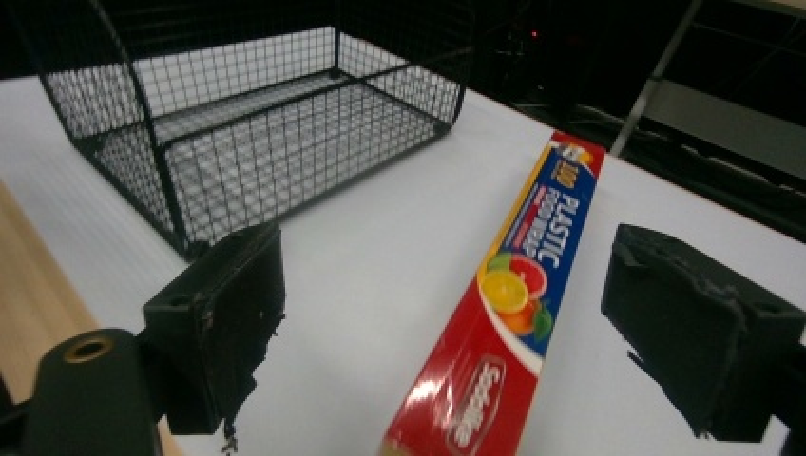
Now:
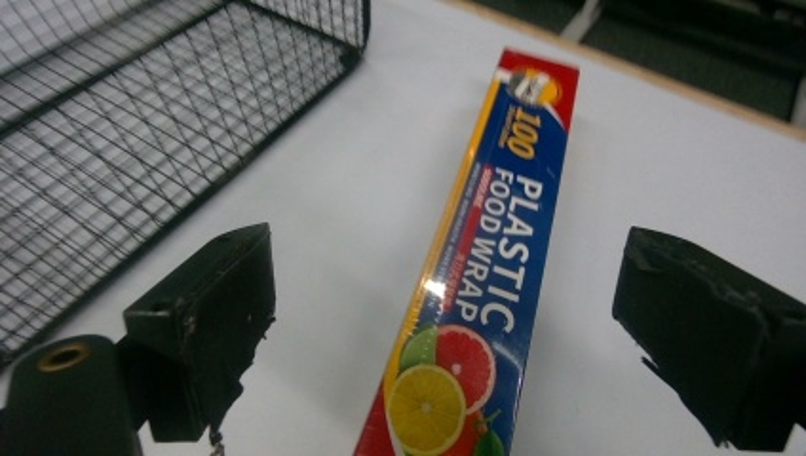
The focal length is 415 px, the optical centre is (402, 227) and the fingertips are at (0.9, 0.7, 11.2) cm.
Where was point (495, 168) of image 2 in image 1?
[548, 187]
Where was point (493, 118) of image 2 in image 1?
[547, 163]
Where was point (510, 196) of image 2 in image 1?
[557, 203]
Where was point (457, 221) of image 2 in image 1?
[522, 208]
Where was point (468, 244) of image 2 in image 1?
[530, 220]
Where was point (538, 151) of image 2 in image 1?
[577, 185]
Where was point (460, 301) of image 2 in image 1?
[525, 246]
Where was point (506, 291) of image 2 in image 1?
[554, 247]
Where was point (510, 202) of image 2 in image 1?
[557, 206]
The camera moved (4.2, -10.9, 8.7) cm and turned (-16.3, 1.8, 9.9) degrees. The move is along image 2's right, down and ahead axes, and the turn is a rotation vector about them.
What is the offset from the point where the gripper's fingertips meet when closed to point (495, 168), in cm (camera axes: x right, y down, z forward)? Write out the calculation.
In image 1: (548, 187)
Lens distortion: small
Corrected for the turn = (548, 187) rotated by (16.3, -1.8, -9.9) degrees = (524, 37)
Parallax in y = 37 - 168 = -131 px
Pixels from centre = 37 - 227 = -190 px
Depth = (focal length * move down - pixels from centre * move ahead) / parallax = (415 * (-10.9) - (-190) * 8.7) / (-131) = (-4523.5 - (-1653)) / (-131) = -2870.5 / (-131) = 21.9 cm
Right of the camera = (x - centre x) * depth / focal length = (495 - 402) * 21.9 / 415 = 4.9 cm
Down from the camera = (y - centre y) * depth / focal length = (168 - 227) * 21.9 / 415 = -3.1 cm
Offset = (right, down, depth) - fingertips = (4.9, -3.1, 21.9) - (0.9, 0.7, 11.2) = (4.0, -3.8, 10.7) cm
Between the fingers? no
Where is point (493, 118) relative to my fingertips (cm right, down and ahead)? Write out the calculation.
In image 1: (547, 163)
Lens distortion: small
Corrected for the turn = (547, 163) rotated by (16.3, -1.8, -9.9) degrees = (521, 9)
Parallax in y = 9 - 118 = -109 px
Pixels from centre = 9 - 227 = -218 px
Depth = (focal length * move down - pixels from centre * move ahead) / parallax = (415 * (-10.9) - (-218) * 8.7) / (-109) = (-4523.5 - (-1896.6)) / (-109) = -2626.9 / (-109) = 24.1 cm
Right of the camera = (x - centre x) * depth / focal length = (493 - 402) * 24.1 / 415 = 5.3 cm
Down from the camera = (y - centre y) * depth / focal length = (118 - 227) * 24.1 / 415 = -6.3 cm
Offset = (right, down, depth) - fingertips = (5.3, -6.3, 24.1) - (0.9, 0.7, 11.2) = (4.4, -7.0, 12.9) cm
Between the fingers? no
